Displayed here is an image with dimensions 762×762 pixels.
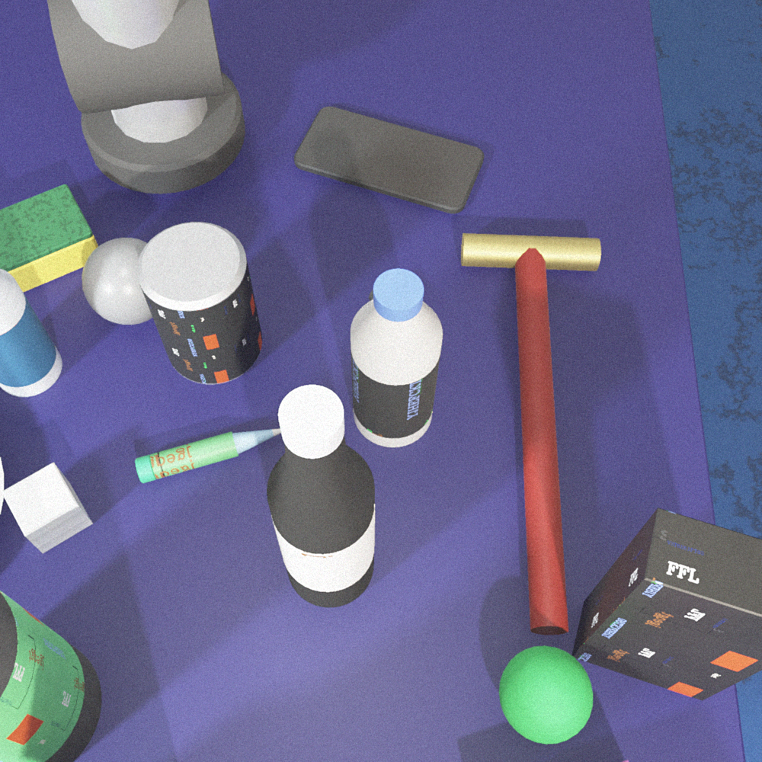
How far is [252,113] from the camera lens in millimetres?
818

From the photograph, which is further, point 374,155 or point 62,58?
point 374,155

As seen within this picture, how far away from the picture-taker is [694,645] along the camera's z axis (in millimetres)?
486

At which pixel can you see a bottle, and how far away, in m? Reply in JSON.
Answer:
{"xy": [321, 501], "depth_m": 0.458}

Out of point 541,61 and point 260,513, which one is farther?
point 541,61

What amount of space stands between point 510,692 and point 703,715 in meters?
0.14

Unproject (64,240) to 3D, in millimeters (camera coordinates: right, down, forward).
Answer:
(-249, -111, 701)

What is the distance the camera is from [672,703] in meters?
0.57

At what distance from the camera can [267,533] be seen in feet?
2.05

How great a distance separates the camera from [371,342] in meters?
0.55

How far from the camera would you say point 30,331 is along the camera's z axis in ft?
2.06

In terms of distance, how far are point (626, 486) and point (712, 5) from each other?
1.88 metres

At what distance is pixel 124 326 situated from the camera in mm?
706

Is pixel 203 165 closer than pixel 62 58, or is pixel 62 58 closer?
pixel 62 58

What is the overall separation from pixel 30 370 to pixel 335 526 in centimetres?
30.3

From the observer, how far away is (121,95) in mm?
690

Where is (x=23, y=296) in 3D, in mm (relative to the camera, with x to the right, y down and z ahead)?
(-246, -58, 613)

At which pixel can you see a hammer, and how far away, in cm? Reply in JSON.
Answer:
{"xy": [537, 403], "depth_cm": 64.7}

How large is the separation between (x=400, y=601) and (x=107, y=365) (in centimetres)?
29.0
